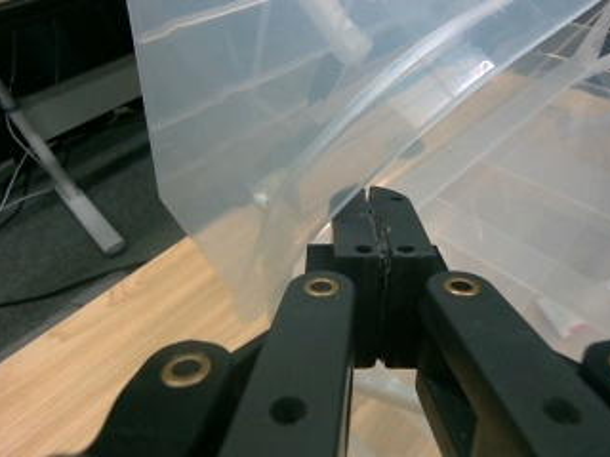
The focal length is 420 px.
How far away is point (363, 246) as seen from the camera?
8.9cm

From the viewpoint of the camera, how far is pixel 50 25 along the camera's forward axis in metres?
1.550

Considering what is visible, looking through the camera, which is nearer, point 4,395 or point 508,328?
point 508,328

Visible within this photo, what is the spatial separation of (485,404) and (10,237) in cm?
178.4

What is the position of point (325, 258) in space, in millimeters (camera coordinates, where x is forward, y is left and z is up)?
(95, -5, -7)

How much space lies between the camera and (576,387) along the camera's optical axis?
0.165ft

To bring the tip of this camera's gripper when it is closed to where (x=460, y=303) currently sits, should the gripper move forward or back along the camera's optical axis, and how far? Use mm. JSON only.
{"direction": "back", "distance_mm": 41}

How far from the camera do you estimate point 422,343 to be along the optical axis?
7.9 centimetres

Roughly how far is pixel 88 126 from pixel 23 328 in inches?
40.35

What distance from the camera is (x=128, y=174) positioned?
5.528ft

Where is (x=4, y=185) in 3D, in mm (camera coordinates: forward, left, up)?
(1696, 1163, 167)

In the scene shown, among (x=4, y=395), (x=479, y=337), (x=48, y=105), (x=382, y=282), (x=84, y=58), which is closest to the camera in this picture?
(x=479, y=337)

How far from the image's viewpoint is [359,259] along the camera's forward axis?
85 millimetres

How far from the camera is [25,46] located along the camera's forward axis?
4.963ft

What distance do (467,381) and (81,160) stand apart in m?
2.005

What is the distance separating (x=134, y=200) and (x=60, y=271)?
346 millimetres

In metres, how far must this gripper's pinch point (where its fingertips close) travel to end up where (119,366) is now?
0.304

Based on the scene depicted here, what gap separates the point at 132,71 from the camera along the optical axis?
154.6cm

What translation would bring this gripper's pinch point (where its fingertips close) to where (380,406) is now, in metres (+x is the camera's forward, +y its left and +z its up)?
(0.176, -0.034, -0.123)

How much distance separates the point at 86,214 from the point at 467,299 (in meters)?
1.619

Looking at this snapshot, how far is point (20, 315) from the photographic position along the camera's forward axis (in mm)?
1254

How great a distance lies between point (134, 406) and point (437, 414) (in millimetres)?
49

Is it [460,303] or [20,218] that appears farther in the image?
[20,218]

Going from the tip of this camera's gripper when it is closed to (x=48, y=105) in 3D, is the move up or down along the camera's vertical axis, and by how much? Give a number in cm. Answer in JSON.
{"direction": "up", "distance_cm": 40.2}

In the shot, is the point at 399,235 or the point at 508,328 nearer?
the point at 508,328

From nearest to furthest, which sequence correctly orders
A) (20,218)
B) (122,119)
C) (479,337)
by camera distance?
(479,337)
(20,218)
(122,119)

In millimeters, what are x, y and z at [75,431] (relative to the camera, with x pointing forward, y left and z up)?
(308, 164, -146)
